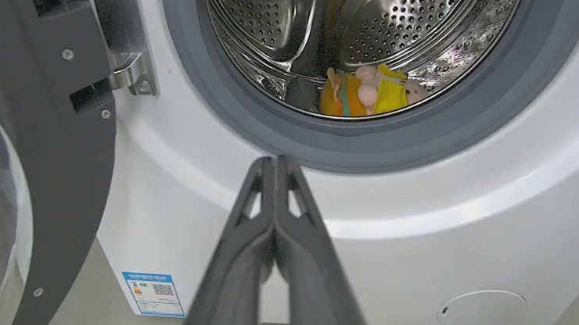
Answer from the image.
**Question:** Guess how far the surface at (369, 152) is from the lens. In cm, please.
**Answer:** 39.3 centimetres.

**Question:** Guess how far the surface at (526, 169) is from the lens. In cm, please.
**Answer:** 38.3 centimetres.

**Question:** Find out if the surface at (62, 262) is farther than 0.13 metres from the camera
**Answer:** Yes.

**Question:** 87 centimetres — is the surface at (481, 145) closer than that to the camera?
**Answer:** Yes.

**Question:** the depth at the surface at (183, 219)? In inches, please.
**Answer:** 17.2 inches.

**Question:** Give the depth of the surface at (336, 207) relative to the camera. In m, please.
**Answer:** 0.435 metres.

